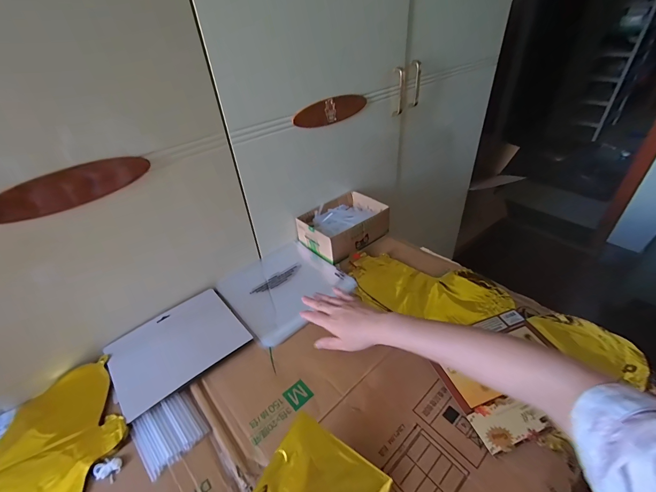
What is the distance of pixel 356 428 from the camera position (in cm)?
39.4

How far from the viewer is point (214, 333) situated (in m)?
0.524

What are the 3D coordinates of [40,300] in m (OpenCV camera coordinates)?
(-0.469, 0.089, 0.494)

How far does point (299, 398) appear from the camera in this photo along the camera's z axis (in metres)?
0.432

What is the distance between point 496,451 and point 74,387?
2.018 feet

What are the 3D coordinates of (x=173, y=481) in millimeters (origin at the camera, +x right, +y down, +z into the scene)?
(-186, 283, 364)

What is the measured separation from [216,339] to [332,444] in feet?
0.868

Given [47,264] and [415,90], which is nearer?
[47,264]

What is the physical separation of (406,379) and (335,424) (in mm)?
124

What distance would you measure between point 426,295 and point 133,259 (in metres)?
0.583

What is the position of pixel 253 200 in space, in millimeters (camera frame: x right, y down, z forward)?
(-172, -105, 703)

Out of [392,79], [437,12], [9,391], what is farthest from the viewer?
[437,12]

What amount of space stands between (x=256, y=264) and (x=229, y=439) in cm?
37.7

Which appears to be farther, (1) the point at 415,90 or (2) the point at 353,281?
(1) the point at 415,90

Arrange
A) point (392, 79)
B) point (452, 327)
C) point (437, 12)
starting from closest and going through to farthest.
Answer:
point (452, 327) → point (392, 79) → point (437, 12)

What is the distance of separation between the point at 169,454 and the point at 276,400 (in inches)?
5.61

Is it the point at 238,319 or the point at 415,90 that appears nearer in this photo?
the point at 238,319

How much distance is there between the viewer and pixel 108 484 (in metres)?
0.365

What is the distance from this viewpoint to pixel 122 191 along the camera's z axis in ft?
1.995

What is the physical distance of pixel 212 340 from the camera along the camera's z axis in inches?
20.23

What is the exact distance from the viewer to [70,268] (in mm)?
540

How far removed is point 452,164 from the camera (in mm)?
1274

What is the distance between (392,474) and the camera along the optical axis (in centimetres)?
35.8
